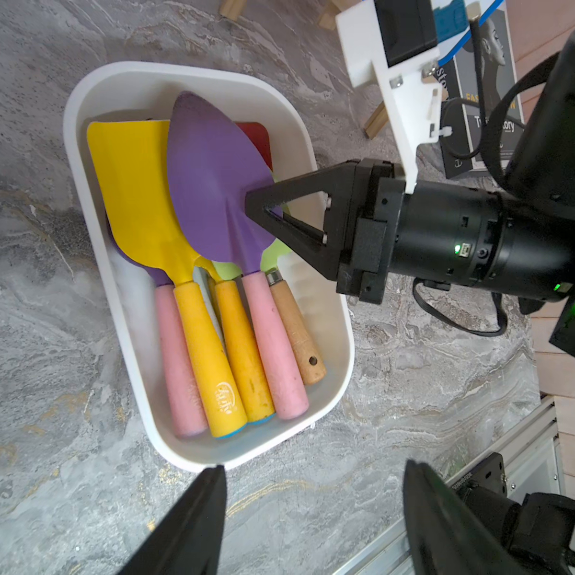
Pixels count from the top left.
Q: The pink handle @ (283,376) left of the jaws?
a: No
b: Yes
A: b
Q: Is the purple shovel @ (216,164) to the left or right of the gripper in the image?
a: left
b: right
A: a
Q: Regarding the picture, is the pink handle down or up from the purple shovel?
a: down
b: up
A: a
